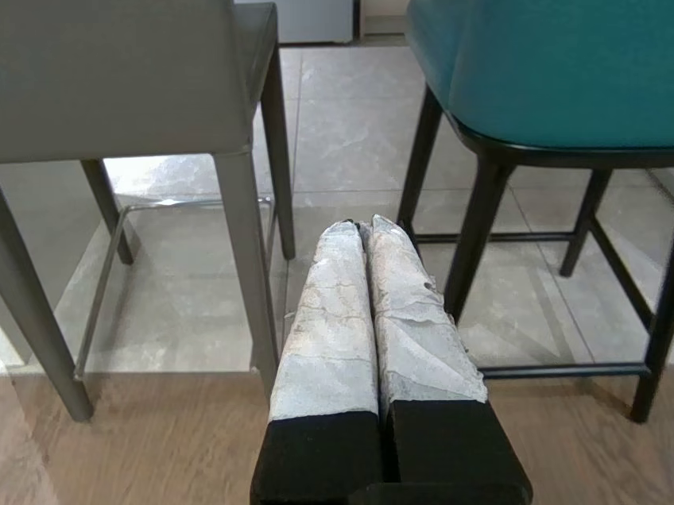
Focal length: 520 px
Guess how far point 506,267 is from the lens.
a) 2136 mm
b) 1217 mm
b) 1217 mm
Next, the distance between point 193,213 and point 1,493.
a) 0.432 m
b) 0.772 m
b) 0.772 m
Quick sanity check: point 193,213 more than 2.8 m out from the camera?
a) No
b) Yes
a) No
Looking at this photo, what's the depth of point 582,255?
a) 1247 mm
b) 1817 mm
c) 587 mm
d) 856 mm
a) 1247 mm
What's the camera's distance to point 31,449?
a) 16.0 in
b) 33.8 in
b) 33.8 in
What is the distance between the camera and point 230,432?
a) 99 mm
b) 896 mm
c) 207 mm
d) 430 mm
b) 896 mm
